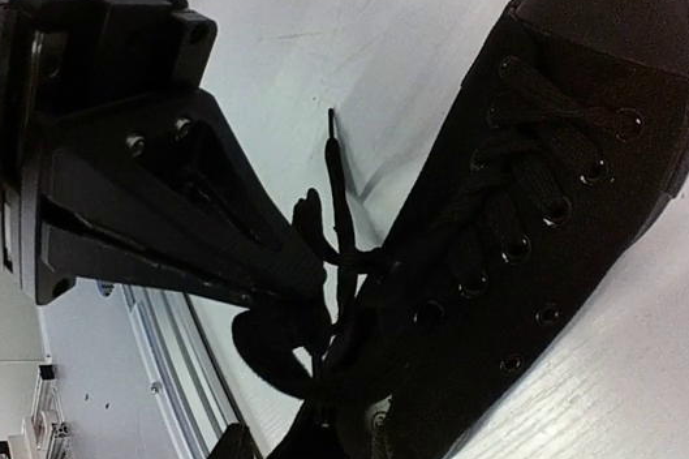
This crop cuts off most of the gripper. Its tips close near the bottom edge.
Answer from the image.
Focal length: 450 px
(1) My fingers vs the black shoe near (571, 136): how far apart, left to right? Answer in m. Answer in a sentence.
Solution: Laterally, the black shoe near (571, 136) lies away from the gripper tips by 0.07 metres to the right.
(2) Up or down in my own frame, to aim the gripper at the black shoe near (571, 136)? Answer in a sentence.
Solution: In the gripper's own frame, the vertical direction toward the black shoe near (571, 136) is up.
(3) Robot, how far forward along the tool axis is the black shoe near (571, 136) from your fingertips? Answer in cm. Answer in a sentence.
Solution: Measured along the approach axis, the fingertips are short of the black shoe near (571, 136) by 5 centimetres.
